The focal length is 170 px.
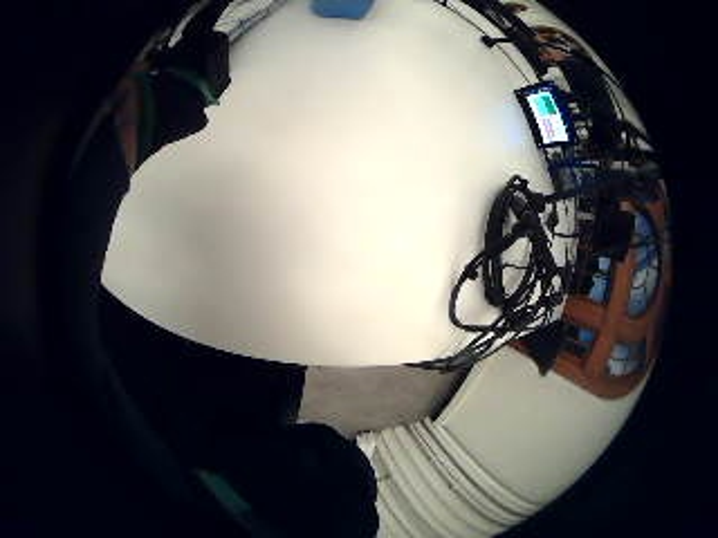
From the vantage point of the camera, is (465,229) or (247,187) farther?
(465,229)

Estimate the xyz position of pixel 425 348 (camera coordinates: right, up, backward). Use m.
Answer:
(0.056, -0.083, -0.140)

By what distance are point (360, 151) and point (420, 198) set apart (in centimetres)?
5.1

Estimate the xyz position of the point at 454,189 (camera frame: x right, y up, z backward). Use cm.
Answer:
(7.2, 5.6, -11.9)

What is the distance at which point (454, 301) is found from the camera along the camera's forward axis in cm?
12.8

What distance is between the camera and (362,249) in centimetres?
10.4

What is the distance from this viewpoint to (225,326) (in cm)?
8.2

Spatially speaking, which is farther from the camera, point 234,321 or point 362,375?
point 362,375

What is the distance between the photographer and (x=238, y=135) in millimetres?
67

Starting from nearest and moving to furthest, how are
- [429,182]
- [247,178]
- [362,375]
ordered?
[247,178] < [429,182] < [362,375]

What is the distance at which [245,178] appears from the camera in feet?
0.250

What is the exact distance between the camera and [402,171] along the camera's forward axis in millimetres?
104

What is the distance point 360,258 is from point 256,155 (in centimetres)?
8.8

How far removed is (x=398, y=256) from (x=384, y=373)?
1085mm

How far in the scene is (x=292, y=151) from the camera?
0.081 meters

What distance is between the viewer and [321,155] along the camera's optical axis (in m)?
0.087

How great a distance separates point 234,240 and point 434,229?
0.426ft

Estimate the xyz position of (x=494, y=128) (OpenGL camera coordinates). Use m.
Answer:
(0.150, 0.151, -0.128)

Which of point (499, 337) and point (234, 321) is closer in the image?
point (234, 321)

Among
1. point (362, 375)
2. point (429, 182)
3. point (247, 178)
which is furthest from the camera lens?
point (362, 375)

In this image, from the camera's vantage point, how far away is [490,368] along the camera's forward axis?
86.4cm

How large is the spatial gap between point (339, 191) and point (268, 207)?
0.042 meters

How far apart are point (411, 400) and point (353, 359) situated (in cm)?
140.8
